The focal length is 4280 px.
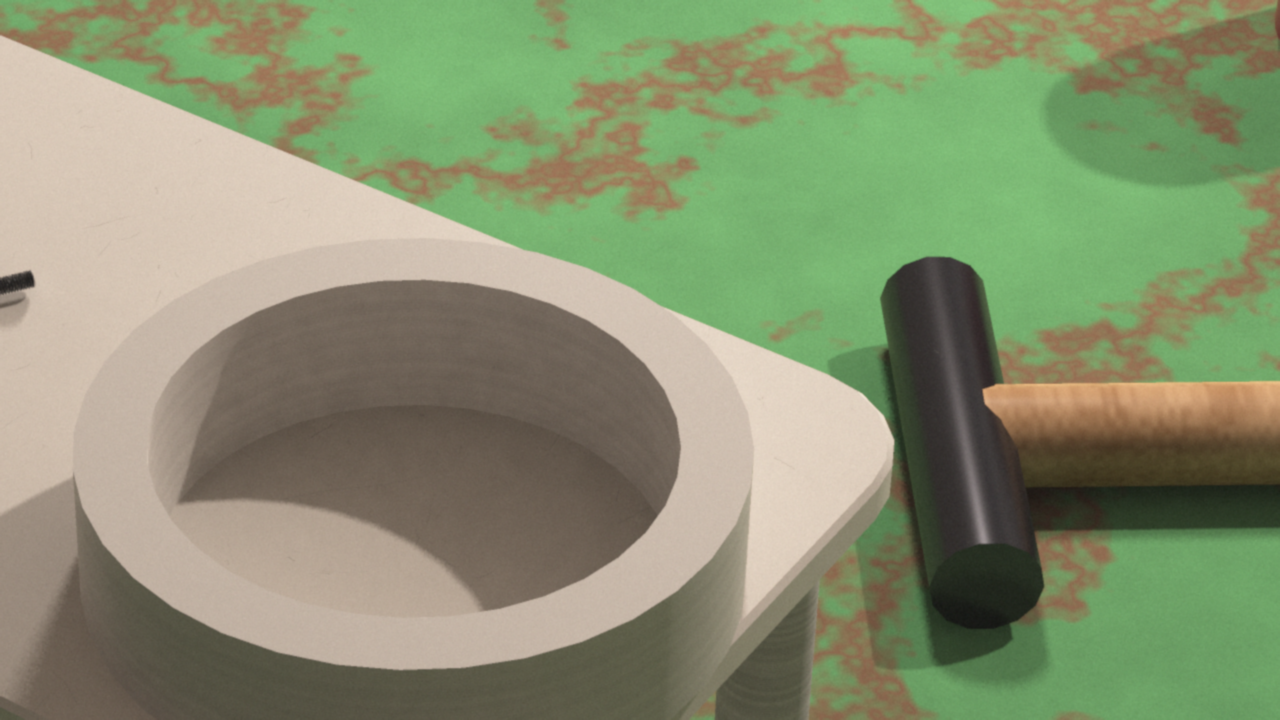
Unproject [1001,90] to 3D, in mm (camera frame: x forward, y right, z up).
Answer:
(1174, 99, 74)

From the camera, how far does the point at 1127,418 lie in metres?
1.025

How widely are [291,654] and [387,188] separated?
563 mm

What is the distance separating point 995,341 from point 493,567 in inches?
17.52

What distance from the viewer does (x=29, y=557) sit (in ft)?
2.043

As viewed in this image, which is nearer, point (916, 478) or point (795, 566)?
point (795, 566)

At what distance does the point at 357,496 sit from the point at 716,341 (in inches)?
2.64

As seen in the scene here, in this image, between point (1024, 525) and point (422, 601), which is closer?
point (422, 601)

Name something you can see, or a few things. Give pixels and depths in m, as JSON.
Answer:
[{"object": "hammer", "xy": [1037, 440], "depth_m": 1.023}]

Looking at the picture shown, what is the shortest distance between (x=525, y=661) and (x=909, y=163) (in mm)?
586

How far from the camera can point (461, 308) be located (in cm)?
64.2

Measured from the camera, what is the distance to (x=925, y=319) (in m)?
1.050

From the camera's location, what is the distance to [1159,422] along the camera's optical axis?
1.025m

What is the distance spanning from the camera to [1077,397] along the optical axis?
102.8 centimetres

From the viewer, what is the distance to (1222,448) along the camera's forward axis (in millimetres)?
1026

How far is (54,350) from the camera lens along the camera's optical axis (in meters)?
0.661

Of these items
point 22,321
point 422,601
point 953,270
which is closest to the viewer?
point 422,601

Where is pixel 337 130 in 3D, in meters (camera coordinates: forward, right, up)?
(1.149, -0.081, 0.062)
